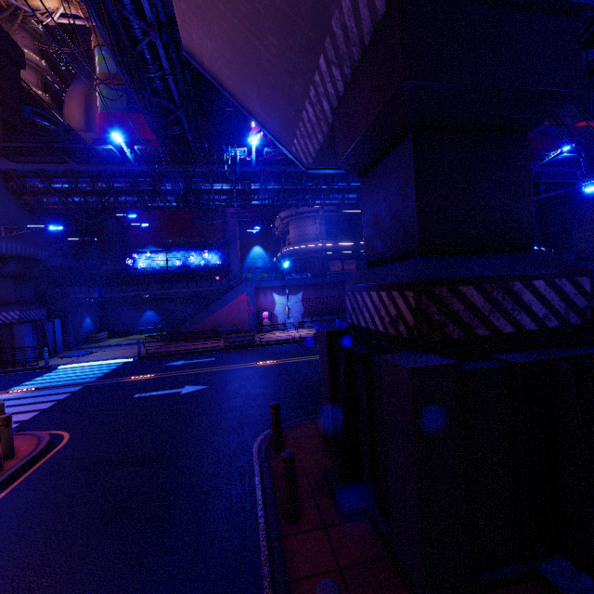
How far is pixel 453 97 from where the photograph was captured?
4.18 m

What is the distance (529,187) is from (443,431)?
4.22 m

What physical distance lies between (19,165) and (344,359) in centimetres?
2333

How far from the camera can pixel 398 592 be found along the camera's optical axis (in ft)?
11.5

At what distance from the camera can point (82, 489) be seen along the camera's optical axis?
6.20 m

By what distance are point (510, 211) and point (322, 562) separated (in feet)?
19.2

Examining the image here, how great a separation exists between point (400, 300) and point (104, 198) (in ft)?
75.5

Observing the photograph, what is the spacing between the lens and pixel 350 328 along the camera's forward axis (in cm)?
646

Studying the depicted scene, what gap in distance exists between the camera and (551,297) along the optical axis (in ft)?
14.3

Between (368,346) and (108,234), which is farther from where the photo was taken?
(108,234)

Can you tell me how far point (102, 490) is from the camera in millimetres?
6121

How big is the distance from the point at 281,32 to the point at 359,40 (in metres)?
1.86

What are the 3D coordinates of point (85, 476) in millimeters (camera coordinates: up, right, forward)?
(-4027, -4735, 6660)

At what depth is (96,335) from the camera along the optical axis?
26750 mm

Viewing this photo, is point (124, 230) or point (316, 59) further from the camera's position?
point (124, 230)

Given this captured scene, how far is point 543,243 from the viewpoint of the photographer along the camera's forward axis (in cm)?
3077

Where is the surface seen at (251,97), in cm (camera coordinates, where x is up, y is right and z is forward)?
(553, -128, 825)

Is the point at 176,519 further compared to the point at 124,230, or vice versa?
the point at 124,230

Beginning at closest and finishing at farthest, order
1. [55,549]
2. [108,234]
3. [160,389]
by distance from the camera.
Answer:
[55,549] → [160,389] → [108,234]

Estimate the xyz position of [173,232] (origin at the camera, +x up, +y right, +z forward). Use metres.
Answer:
(8.36, -16.06, 38.50)

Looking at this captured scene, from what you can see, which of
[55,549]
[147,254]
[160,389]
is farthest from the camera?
[147,254]

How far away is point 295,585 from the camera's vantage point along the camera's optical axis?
3678 mm

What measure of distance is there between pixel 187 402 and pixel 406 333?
368 inches
